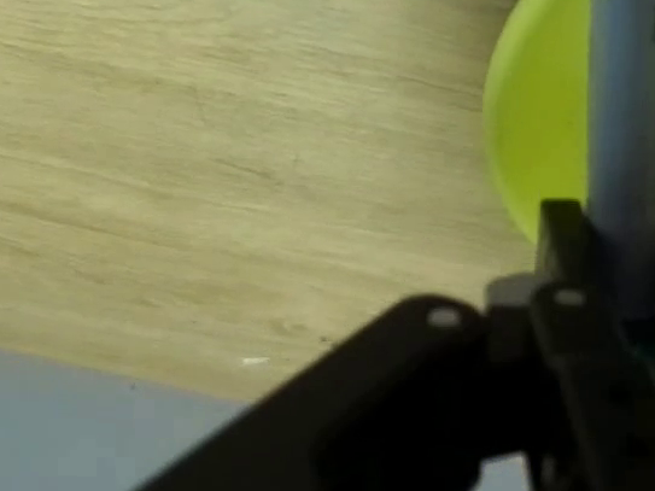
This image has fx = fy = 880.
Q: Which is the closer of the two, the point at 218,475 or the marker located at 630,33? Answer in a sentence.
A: In the comparison between the point at 218,475 and the marker located at 630,33, the closer to the camera is the point at 218,475.
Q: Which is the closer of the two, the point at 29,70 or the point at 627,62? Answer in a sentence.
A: In the comparison between the point at 29,70 and the point at 627,62, the closer to the camera is the point at 627,62.
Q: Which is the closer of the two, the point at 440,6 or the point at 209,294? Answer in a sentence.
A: In the comparison between the point at 440,6 and the point at 209,294, the closer to the camera is the point at 440,6.
